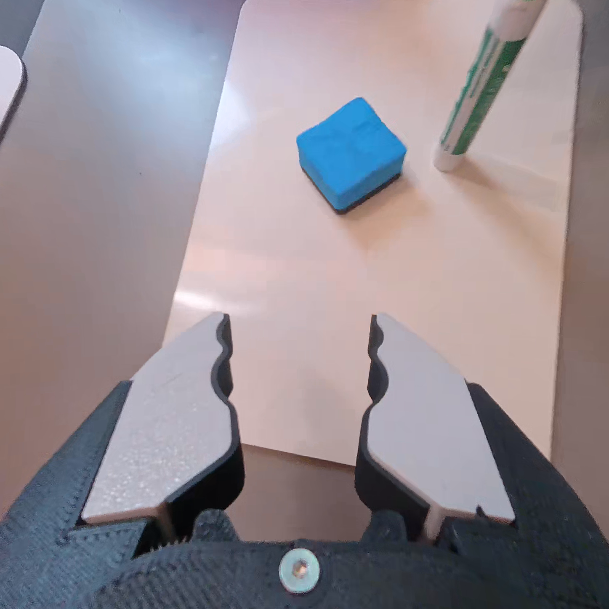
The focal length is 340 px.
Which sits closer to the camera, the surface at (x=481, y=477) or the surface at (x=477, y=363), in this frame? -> The surface at (x=481, y=477).
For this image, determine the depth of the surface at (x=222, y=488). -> 67 mm.
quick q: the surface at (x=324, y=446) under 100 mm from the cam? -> Nope.
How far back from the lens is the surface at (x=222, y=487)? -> 67 mm.
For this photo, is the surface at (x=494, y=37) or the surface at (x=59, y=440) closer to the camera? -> The surface at (x=494, y=37).
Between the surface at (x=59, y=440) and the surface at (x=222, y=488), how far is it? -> 198 mm.
